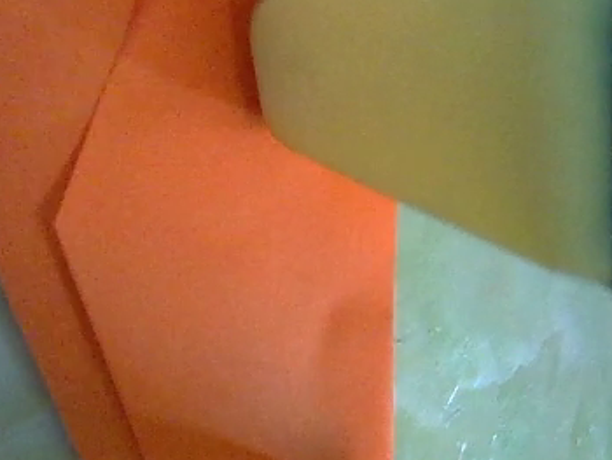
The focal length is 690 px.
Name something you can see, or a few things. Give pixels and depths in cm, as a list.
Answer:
- folded paper (219, 221): 7.9 cm

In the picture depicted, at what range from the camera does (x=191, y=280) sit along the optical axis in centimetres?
7.7

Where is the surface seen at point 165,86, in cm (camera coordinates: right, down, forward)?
(-1.4, -1.5, 7.3)

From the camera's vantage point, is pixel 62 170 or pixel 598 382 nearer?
pixel 62 170

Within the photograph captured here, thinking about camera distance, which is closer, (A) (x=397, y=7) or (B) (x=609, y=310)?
(A) (x=397, y=7)

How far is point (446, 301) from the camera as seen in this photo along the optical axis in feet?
0.36

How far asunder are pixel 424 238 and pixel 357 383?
0.03 m

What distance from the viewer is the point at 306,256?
0.288 feet

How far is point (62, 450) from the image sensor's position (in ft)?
0.23

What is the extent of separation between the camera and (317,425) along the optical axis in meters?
0.09

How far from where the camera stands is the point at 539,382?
0.13m

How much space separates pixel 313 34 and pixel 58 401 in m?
0.04

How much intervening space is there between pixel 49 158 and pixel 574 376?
0.12 metres

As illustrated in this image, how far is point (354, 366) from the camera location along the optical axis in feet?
0.31

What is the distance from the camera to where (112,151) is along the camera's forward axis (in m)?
0.07

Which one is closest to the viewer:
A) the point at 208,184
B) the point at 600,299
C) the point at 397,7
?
the point at 397,7

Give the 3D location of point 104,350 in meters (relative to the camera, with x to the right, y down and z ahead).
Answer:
(-0.020, 0.012, 0.071)
